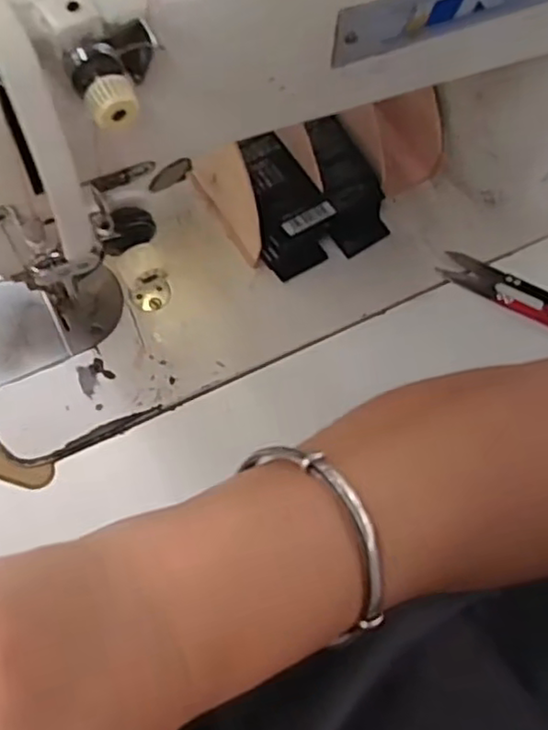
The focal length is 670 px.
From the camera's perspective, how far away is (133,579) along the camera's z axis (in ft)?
0.53

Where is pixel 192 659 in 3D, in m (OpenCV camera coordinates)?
(-0.020, 0.072, 0.163)

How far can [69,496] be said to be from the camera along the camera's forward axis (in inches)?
14.09

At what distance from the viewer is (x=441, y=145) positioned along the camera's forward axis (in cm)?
43.5

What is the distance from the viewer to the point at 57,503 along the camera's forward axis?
356mm

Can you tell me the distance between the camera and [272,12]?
8.85 inches

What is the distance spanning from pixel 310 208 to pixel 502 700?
383mm

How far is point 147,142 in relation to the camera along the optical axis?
24.7 centimetres

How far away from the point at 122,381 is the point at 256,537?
0.726ft

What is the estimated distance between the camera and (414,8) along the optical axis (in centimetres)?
24.9

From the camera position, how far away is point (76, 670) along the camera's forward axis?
0.13 meters

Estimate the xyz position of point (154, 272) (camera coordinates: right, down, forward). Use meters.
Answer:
(-0.050, -0.038, 0.272)

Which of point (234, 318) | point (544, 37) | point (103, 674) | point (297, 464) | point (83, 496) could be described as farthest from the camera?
point (234, 318)

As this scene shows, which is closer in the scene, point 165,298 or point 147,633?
point 147,633

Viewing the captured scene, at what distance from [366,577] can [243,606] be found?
4.0cm

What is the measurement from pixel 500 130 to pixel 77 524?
0.33m

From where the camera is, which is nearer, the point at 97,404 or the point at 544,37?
the point at 544,37

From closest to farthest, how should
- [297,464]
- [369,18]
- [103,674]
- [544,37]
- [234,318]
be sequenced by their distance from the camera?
1. [103,674]
2. [297,464]
3. [369,18]
4. [544,37]
5. [234,318]

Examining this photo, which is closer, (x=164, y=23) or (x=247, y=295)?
(x=164, y=23)

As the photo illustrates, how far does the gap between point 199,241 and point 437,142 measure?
0.536 ft

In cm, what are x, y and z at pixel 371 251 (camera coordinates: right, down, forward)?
(6.0, -7.2, 43.2)

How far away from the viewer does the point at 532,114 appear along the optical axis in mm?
384

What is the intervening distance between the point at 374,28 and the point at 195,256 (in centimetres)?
20.0
